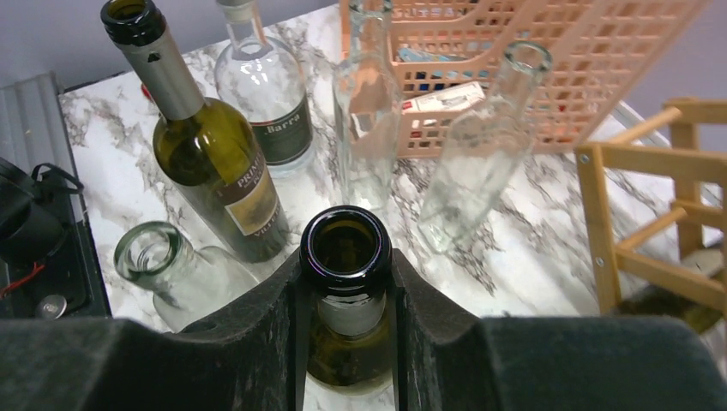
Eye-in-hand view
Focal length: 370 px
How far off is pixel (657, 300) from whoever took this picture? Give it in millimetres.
approximately 317 millimetres
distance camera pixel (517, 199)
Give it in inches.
approximately 18.7 inches
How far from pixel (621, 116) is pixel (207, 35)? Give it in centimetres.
approximately 67.1 centimetres
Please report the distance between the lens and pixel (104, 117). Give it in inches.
approximately 20.6 inches
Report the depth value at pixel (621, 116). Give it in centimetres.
approximately 54.9 centimetres
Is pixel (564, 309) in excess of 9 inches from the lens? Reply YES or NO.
YES
